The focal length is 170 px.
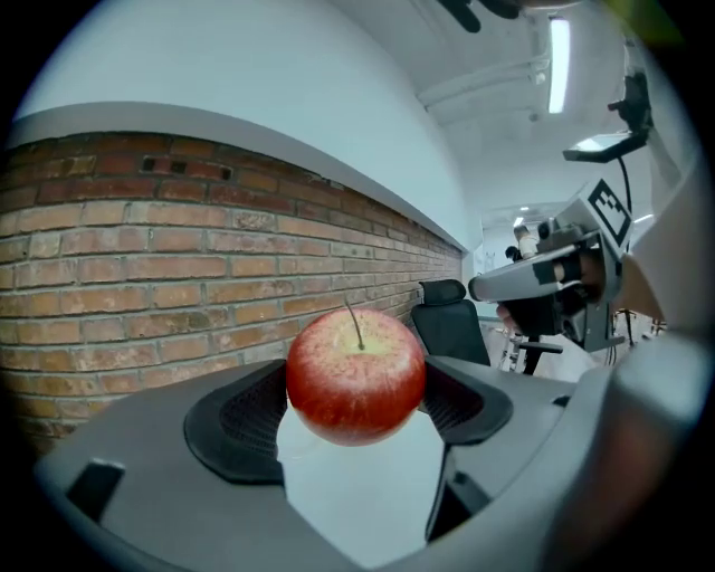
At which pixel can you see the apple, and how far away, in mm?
(355,374), 59 mm

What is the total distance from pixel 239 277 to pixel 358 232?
0.444 metres

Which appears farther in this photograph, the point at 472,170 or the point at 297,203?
the point at 472,170

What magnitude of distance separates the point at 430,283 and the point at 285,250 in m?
0.830

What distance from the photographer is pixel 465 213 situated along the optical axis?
210.3 centimetres

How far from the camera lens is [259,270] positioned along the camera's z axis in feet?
1.238

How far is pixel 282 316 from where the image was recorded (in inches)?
16.52

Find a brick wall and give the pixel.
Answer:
(135, 280)

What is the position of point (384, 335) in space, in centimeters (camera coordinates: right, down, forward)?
(1.2, 2.4, 7.5)

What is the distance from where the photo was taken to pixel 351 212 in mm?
610

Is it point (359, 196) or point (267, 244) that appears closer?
point (267, 244)

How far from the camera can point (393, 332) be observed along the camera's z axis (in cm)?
7.7

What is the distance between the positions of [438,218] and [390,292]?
64.8 cm

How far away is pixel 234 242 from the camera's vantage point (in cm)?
32.9

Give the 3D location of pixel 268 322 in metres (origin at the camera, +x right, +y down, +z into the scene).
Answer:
(-0.225, 0.098, 0.392)

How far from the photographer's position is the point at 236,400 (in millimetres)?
43

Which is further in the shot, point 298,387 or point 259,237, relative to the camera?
point 259,237

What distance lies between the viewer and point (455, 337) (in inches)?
33.10

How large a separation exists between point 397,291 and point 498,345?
7.853 feet
